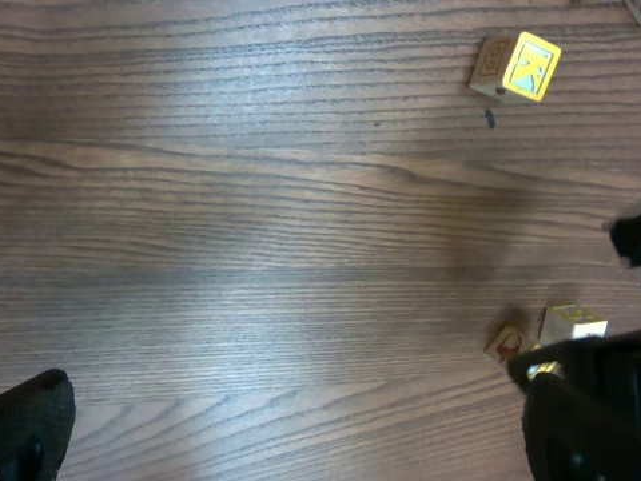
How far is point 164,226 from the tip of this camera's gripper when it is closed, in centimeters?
17.1

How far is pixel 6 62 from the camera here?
7.59 inches

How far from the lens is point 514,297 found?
33.9 centimetres

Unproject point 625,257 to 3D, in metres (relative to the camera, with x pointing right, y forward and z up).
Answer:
(0.146, 0.216, -0.008)

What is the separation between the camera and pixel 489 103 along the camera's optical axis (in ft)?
0.92

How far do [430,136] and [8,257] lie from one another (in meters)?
0.25

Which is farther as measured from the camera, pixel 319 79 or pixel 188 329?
pixel 188 329

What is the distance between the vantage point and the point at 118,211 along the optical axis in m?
0.23

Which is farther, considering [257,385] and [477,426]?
[477,426]

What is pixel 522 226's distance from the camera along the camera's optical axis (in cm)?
31.9

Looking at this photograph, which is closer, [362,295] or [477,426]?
[362,295]

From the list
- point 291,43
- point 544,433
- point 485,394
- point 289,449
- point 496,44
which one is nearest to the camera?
point 544,433

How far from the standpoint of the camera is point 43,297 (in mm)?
230

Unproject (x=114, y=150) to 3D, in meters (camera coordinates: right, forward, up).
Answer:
(-0.108, 0.219, 0.047)

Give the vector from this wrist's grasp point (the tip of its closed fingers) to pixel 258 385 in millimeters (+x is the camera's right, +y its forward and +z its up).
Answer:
(-35, 197, -64)

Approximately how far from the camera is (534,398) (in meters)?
0.09

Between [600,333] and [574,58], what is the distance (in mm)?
198

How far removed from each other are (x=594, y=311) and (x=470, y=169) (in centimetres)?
18.5

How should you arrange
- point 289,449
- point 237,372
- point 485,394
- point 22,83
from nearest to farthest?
point 22,83 → point 237,372 → point 289,449 → point 485,394

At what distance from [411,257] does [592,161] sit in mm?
150

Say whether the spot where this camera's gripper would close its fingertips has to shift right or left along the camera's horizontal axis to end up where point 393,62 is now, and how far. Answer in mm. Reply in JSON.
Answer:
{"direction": "right", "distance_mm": 49}

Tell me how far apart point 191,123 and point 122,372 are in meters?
0.16

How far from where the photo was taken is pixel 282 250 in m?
0.27

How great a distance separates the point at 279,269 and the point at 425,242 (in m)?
0.10

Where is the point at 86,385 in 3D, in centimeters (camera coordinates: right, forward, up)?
(-14.3, 25.3, -8.8)

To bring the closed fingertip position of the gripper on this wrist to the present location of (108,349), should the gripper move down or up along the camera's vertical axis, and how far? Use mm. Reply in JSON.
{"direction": "down", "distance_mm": 31}

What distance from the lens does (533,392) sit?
0.09 m
